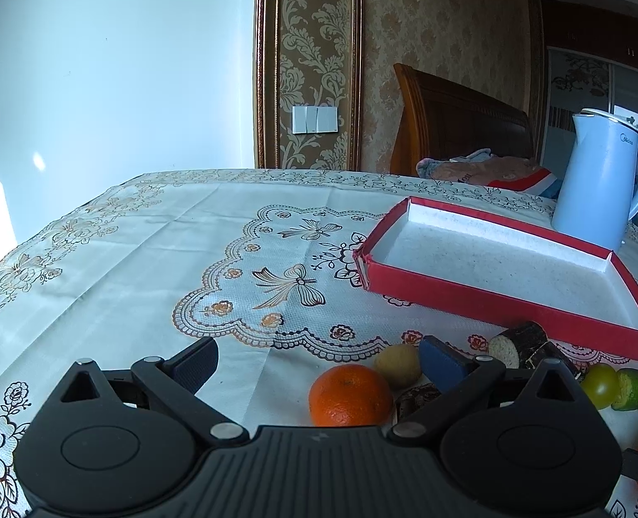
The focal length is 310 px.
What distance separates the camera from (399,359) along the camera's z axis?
173mm

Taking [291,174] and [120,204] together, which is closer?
[120,204]

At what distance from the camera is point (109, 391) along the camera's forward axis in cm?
6.8

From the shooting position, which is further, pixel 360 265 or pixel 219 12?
pixel 219 12

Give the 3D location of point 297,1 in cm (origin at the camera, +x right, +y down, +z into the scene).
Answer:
(-6.7, -80.3, 72.0)

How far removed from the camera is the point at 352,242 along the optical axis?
1.159 ft

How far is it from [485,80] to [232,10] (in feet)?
5.438

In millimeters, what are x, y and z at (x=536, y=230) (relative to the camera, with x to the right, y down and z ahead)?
(285, -39, 336)

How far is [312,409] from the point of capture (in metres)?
0.142

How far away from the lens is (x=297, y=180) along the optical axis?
59.3 cm

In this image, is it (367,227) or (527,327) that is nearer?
(527,327)

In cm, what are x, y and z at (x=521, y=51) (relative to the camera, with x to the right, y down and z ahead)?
(169.5, -175.3, 176.0)

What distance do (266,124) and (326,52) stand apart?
333 mm

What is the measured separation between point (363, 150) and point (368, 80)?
0.289 m

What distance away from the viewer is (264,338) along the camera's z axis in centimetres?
21.3

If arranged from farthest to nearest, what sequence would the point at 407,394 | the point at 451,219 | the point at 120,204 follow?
the point at 120,204
the point at 451,219
the point at 407,394

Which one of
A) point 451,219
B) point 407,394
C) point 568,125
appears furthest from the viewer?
point 568,125

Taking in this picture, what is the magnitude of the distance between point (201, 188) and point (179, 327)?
379mm

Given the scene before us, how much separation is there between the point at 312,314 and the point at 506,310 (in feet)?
0.508

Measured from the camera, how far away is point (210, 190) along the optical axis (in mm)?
524

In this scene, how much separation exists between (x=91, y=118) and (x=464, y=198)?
942 mm

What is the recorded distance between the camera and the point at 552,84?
7.846ft

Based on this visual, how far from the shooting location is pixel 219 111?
0.796m
